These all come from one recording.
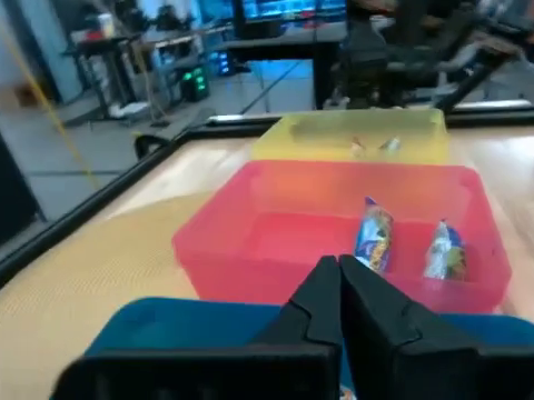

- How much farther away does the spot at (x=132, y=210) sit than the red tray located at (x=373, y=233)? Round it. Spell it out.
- Twenty-one centimetres
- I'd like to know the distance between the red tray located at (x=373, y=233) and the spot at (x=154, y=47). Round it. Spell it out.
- Four hundred sixty-two centimetres
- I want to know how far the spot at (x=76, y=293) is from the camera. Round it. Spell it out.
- Forty centimetres
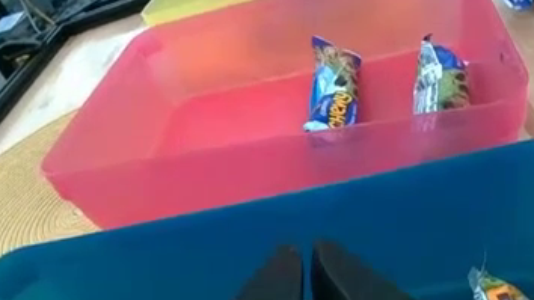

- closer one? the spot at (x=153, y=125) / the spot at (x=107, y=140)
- The spot at (x=107, y=140)
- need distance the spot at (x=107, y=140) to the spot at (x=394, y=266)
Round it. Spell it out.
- Twenty-two centimetres
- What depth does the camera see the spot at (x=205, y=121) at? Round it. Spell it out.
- Forty-one centimetres
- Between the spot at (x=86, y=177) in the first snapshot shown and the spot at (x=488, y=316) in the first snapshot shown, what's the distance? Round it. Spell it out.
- Three hundred forty-three centimetres
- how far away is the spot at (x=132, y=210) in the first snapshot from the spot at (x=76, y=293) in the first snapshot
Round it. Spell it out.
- Eighteen centimetres
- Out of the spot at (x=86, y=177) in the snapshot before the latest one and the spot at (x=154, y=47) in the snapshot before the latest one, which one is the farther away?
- The spot at (x=154, y=47) in the snapshot before the latest one
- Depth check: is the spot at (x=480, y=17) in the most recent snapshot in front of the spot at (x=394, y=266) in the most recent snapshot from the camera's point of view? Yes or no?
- No
